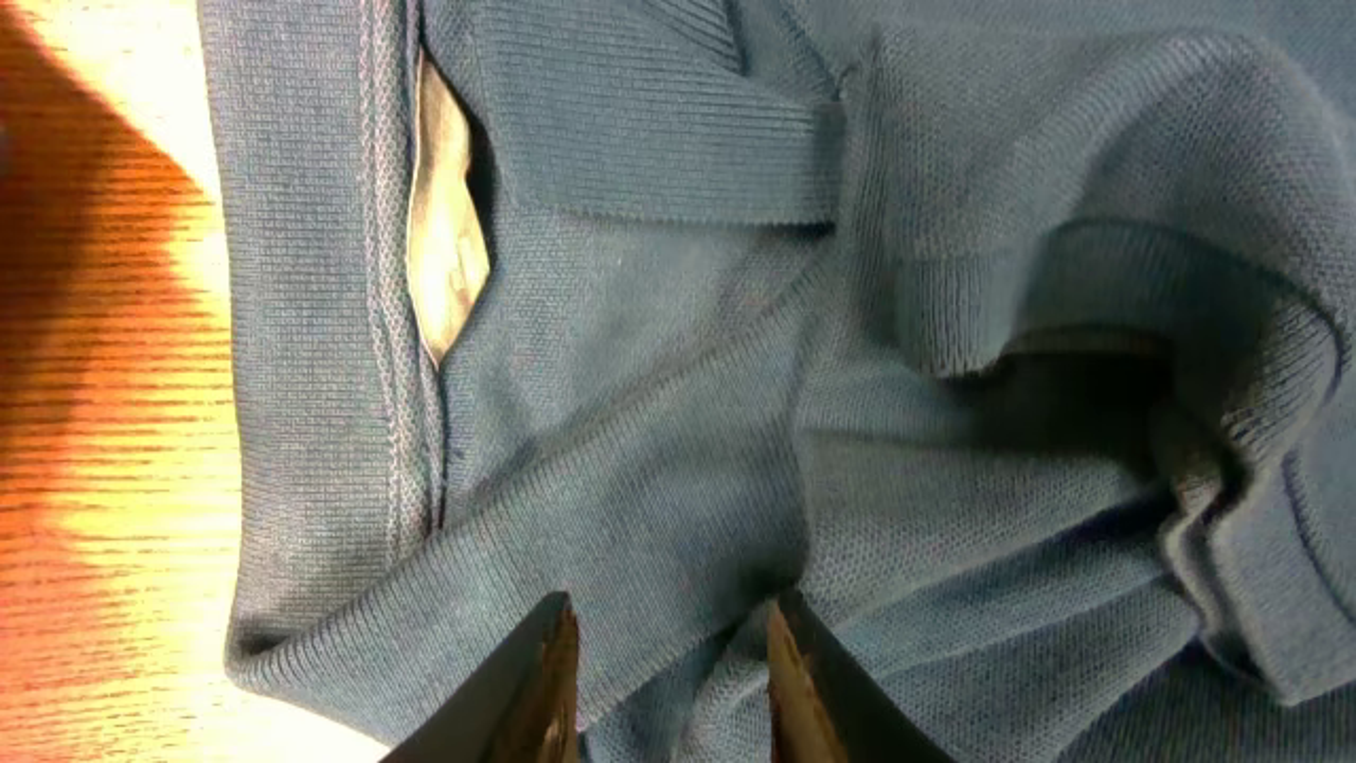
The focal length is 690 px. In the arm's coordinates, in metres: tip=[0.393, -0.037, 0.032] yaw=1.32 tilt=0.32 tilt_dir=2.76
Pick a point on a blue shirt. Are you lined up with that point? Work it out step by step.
Blue shirt: pixel (634, 424)
Spot straight below the gripper: (667, 539)
Offset right in the image ~ -0.007 m
Offset up in the image ~ 0.022 m
Image right, in the arm's axes = (cos(yaw), sin(yaw)) = (cos(1.32), sin(1.32)) = (0.248, 0.969)
Image up, in the arm's axes = (-sin(yaw), cos(yaw)) = (-0.969, 0.248)
Move = offset right * image right + offset up * image up = -0.007 * (0.248, 0.969) + 0.022 * (-0.969, 0.248) = (-0.023, -0.001) m
Goal = tip + move = (0.393, -0.037) + (-0.023, -0.001) = (0.370, -0.038) m
Length of the move = sqrt((-0.023)**2 + (-0.001)**2) = 0.023 m
Lined up (within 0.02 m)? 0.023 >= 0.02, so no
